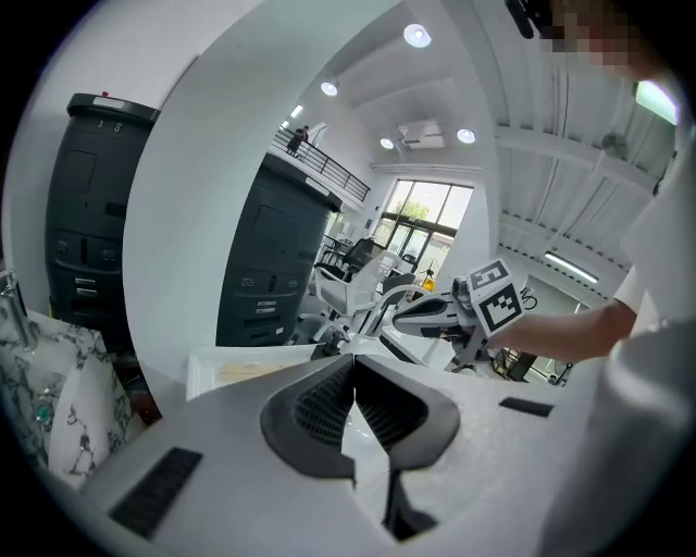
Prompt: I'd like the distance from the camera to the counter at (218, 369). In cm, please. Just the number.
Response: 28.6

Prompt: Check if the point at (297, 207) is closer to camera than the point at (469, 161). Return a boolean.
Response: True

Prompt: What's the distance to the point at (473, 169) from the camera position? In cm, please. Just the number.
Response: 380.1

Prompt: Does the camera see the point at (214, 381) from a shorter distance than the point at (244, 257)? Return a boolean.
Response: True

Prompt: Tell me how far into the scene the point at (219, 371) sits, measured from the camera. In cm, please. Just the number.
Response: 28.4

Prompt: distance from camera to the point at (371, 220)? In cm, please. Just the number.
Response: 667.6

